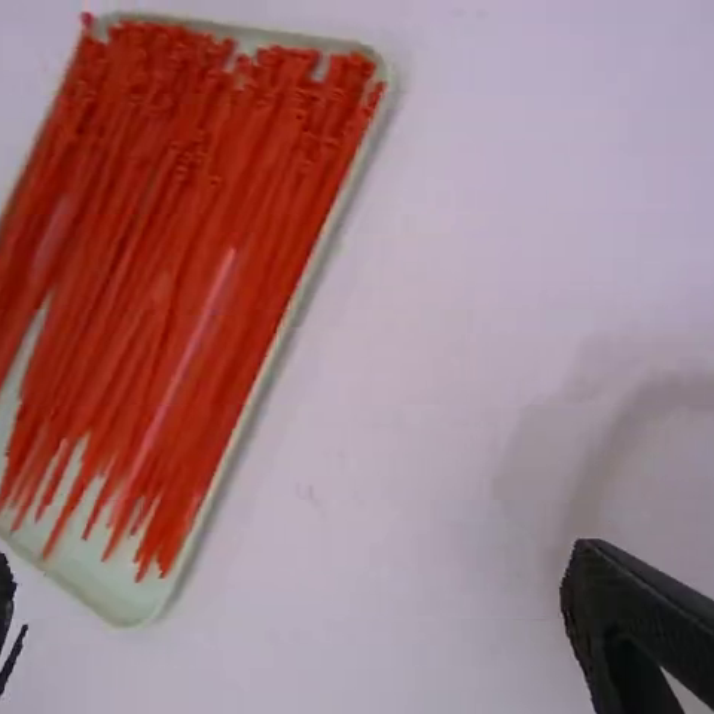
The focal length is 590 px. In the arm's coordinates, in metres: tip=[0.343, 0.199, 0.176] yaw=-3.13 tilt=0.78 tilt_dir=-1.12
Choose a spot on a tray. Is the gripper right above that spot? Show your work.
Tray: at (130, 595)
Spot straight below the gripper: (461, 527)
Offset right in the image ~ -0.194 m
Offset up in the image ~ -0.040 m
Image right, in the arm's axes = (cos(yaw), sin(yaw)) = (cos(-3.13), sin(-3.13)) = (-1.000, -0.012)
Image up, in the arm's axes = (-sin(yaw), cos(yaw)) = (0.012, -1.000)
Move = offset right * image right + offset up * image up = -0.194 * (-1.000, -0.012) + (-0.040) * (0.012, -1.000) = (0.194, 0.042) m
Goal = tip + move = (0.343, 0.199) + (0.194, 0.042) = (0.537, 0.241) m
Length of the move = sqrt(0.194**2 + 0.042**2) = 0.198 m
Lined up (within 0.02 m)? 0.198 >= 0.02, so no
